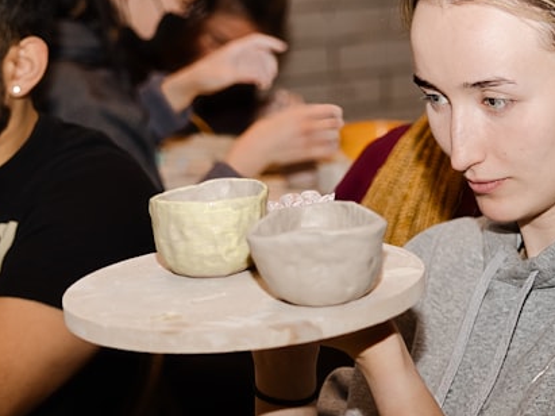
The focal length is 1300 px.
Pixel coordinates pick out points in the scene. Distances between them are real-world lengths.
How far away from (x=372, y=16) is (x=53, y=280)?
9.73ft

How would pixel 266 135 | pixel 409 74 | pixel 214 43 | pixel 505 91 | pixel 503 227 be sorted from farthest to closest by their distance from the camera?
pixel 409 74 > pixel 214 43 > pixel 266 135 > pixel 503 227 > pixel 505 91

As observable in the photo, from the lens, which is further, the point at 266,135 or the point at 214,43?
the point at 214,43

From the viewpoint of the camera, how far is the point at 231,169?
222 centimetres

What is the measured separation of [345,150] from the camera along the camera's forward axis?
254 cm

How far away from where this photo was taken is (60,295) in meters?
1.62

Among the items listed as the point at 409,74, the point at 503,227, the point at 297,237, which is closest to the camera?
the point at 297,237

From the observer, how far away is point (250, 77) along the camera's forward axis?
2569 mm

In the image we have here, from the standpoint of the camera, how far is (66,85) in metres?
2.58

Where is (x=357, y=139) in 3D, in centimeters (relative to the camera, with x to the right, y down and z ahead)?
(16, -14, 259)

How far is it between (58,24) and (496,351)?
1.62 meters

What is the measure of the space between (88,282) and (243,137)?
130 cm

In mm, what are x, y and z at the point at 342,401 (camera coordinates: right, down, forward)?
(73, 216, 1455)

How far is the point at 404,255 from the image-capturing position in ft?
3.56

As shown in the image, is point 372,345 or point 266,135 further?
point 266,135

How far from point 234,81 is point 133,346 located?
5.71 ft

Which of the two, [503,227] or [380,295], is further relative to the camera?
[503,227]

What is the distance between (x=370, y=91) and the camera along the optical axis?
4.50m

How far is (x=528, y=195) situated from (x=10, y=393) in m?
0.69

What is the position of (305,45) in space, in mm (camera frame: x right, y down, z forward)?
(94, -538, 4305)

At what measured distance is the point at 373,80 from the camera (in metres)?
4.50

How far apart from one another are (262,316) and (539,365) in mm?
412

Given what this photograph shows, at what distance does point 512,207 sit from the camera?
125 centimetres
